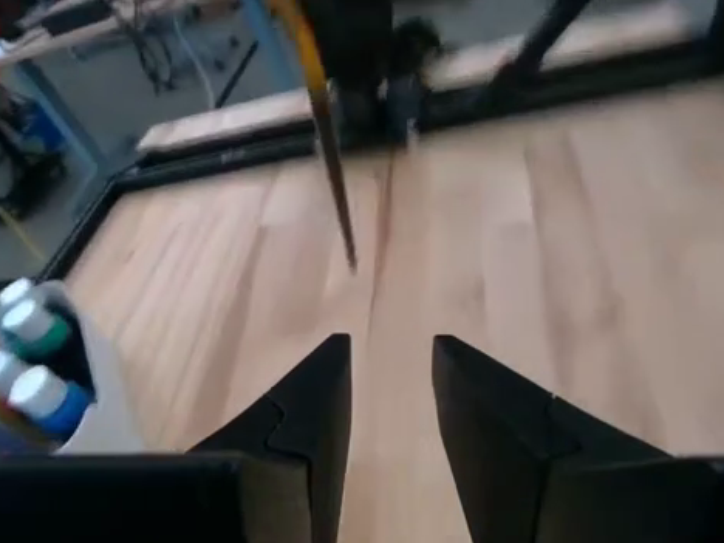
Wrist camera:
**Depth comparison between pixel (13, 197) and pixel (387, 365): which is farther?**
pixel (13, 197)

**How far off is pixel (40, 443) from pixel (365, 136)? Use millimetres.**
429

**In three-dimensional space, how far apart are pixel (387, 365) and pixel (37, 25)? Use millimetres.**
2400

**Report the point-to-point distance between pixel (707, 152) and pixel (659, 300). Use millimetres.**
179

